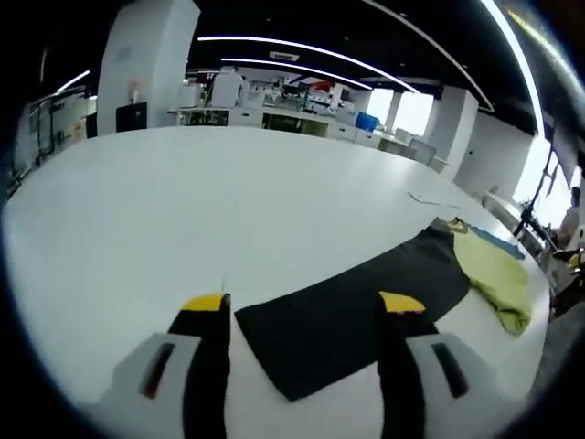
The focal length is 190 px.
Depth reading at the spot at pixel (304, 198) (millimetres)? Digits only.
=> 336
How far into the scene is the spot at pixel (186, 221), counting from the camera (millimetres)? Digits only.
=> 222
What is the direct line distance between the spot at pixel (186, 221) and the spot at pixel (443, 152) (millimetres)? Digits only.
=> 4844
